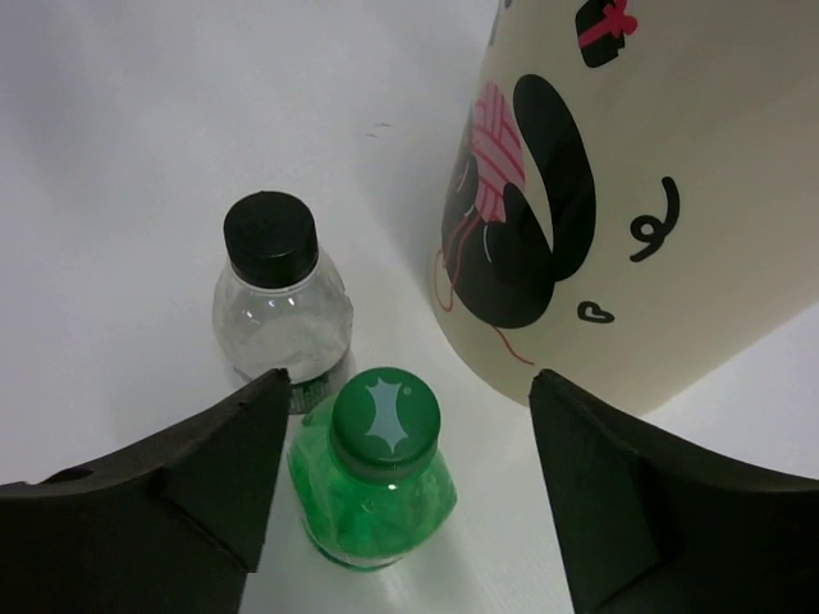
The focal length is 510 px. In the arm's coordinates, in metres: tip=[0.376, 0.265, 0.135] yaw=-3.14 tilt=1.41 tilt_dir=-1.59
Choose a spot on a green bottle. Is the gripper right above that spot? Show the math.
Green bottle: at (378, 479)
Going straight down, the gripper lands at: (409, 386)
Offset right in the picture: about -0.008 m
Offset up in the picture: about -0.027 m
Picture right, in the arm's axes = (cos(yaw), sin(yaw)) = (cos(-3.14), sin(-3.14)) = (-1.000, -0.002)
Picture up, in the arm's axes = (-sin(yaw), cos(yaw)) = (0.002, -1.000)
Move = offset right * picture right + offset up * picture up = -0.008 * (-1.000, -0.002) + (-0.027) * (0.002, -1.000) = (0.008, 0.027) m
Goal = tip + move = (0.376, 0.265) + (0.008, 0.027) = (0.384, 0.292) m
Length of the move = sqrt(0.008^2 + 0.027^2) = 0.028 m
Lined up (within 0.02 m)? 0.028 >= 0.02, so no
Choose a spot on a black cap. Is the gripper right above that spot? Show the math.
Black cap: at (270, 241)
Going straight down, the gripper lands at: (409, 386)
Offset right in the picture: about -0.046 m
Offset up in the picture: about 0.044 m
Picture right, in the arm's axes = (cos(yaw), sin(yaw)) = (cos(-3.14), sin(-3.14)) = (-1.000, -0.002)
Picture up, in the arm's axes = (-sin(yaw), cos(yaw)) = (0.002, -1.000)
Move = offset right * picture right + offset up * picture up = -0.046 * (-1.000, -0.002) + 0.044 * (0.002, -1.000) = (0.046, -0.044) m
Goal = tip + move = (0.376, 0.265) + (0.046, -0.044) = (0.422, 0.221) m
Length of the move = sqrt(0.046^2 + (-0.044)^2) = 0.064 m
Lined up (within 0.02 m)? 0.064 >= 0.02, so no
